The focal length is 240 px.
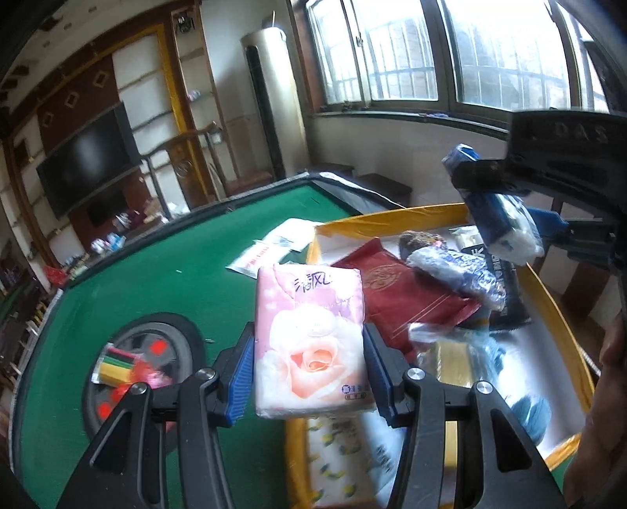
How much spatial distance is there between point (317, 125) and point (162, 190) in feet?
5.135

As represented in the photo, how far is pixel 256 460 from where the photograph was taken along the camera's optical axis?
145 millimetres

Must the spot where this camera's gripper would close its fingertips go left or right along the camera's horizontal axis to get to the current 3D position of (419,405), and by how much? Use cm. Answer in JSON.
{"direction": "right", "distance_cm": 3.3}

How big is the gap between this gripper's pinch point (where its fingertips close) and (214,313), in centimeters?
20.6

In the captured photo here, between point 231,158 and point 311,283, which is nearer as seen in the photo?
point 311,283

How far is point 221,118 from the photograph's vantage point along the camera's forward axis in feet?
5.689

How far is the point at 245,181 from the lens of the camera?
6.391ft

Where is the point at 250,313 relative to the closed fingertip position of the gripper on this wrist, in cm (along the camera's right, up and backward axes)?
(-7.2, -2.3, -15.1)

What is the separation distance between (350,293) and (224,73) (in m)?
2.340

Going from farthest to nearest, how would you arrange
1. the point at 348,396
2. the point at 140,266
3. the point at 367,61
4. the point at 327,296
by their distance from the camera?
1. the point at 367,61
2. the point at 140,266
3. the point at 327,296
4. the point at 348,396

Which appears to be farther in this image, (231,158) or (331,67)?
(231,158)

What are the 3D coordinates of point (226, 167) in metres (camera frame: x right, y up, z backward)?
(-0.776, 0.913, -2.019)

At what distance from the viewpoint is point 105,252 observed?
5.471ft

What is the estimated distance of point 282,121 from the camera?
1.696m

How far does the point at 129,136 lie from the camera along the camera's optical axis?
1.460 metres

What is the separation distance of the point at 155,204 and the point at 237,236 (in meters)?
2.038

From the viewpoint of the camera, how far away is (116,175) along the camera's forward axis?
62.62 inches

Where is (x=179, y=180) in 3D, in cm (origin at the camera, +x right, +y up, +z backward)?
(-70.0, 45.6, -110.4)

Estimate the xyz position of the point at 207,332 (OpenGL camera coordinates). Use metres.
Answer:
(-0.124, -0.080, -0.266)

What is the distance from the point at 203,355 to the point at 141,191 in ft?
7.724

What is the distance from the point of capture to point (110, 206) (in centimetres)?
174.9

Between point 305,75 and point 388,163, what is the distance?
1161 mm

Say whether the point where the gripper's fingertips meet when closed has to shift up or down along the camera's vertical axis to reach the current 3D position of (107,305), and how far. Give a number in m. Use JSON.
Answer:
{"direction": "down", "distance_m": 0.044}

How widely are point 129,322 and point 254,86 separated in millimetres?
1965

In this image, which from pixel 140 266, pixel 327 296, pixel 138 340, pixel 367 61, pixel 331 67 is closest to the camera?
pixel 327 296

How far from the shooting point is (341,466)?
0.109 meters

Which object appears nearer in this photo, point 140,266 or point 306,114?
point 140,266
